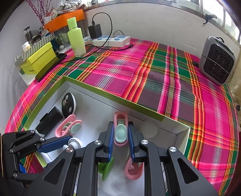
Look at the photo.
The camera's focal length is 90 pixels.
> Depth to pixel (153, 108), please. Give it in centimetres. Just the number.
14.7
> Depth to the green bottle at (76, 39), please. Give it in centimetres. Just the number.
23.2
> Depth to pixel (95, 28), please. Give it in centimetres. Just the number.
28.5
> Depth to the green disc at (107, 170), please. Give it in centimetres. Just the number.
7.9
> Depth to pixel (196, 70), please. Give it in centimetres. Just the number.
20.2
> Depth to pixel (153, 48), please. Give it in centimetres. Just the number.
27.8
